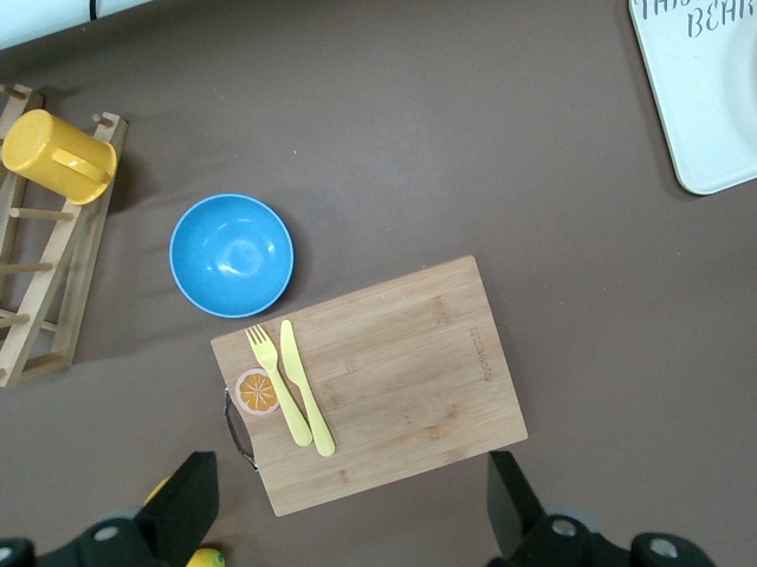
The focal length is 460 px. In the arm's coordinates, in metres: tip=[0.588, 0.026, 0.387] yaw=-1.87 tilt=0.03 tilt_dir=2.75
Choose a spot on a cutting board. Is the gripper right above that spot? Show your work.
Cutting board: pixel (403, 357)
Going straight down, the gripper lands at: (375, 302)
Gap right in the picture ≈ 0.033 m
Gap up in the picture ≈ -0.066 m
Picture right, in the arm's axes = (cos(yaw), sin(yaw)) = (cos(-1.87), sin(-1.87)) = (-0.295, -0.956)
Picture up, in the arm's axes = (-sin(yaw), cos(yaw)) = (0.956, -0.295)
Move = gap right · picture right + gap up · picture up = 0.033 · (-0.295, -0.956) + (-0.066) · (0.956, -0.295) = (-0.073, -0.012) m
New position = tip + move = (0.588, 0.026) + (-0.073, -0.012) = (0.515, 0.014) m
Distance to move = √((-0.073)² + (-0.012)²) = 0.074 m
Lined up (within 0.02 m)? 0.074 ≥ 0.02, so no
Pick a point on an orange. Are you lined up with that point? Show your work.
Orange: pixel (256, 395)
Going straight down, the gripper lands at: (375, 302)
Gap right in the picture ≈ -0.144 m
Gap up in the picture ≈ -0.108 m
Picture right, in the arm's axes = (cos(yaw), sin(yaw)) = (cos(-1.87), sin(-1.87)) = (-0.295, -0.956)
Picture up, in the arm's axes = (-sin(yaw), cos(yaw)) = (0.956, -0.295)
Move = gap right · picture right + gap up · picture up = -0.144 · (-0.295, -0.956) + (-0.108) · (0.956, -0.295) = (-0.061, 0.170) m
New position = tip + move = (0.588, 0.026) + (-0.061, 0.170) = (0.527, 0.196) m
Distance to move = √((-0.061)² + 0.170²) = 0.181 m
Lined up (within 0.02 m)? 0.181 ≥ 0.02, so no
